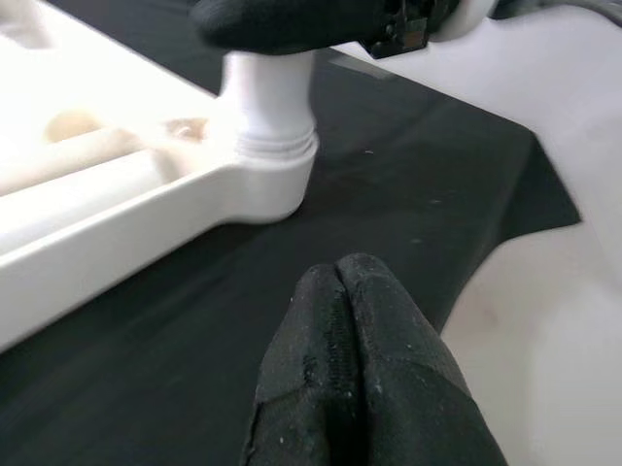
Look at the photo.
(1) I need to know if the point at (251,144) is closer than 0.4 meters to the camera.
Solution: Yes
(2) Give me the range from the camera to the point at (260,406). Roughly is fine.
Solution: Approximately 6 centimeters
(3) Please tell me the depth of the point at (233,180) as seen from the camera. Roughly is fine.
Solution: Approximately 18 centimeters
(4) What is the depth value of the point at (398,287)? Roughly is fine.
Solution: Approximately 8 centimeters
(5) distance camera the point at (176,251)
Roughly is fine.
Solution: Approximately 19 centimeters
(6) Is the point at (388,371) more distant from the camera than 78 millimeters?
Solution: No
